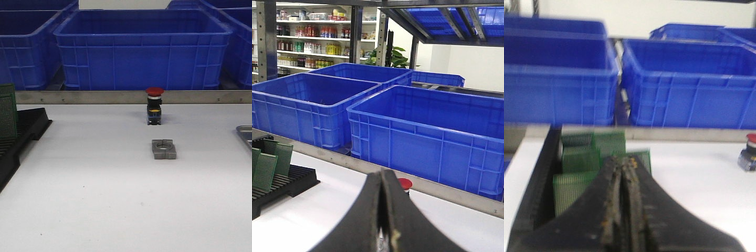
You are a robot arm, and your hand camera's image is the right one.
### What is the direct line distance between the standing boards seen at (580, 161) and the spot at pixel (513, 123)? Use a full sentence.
The standing boards seen at (580, 161) and the spot at pixel (513, 123) sit about 11.0 inches from each other.

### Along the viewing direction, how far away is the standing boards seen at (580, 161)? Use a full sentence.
Relative to the camera, the standing boards seen at (580, 161) sit at a depth of 15.7 inches.

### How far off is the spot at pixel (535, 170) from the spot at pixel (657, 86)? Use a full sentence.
The distance separating the spot at pixel (657, 86) and the spot at pixel (535, 170) is roughly 13.4 inches.

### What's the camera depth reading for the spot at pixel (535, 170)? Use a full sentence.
The z-distance from the camera to the spot at pixel (535, 170) is 13.4 inches.

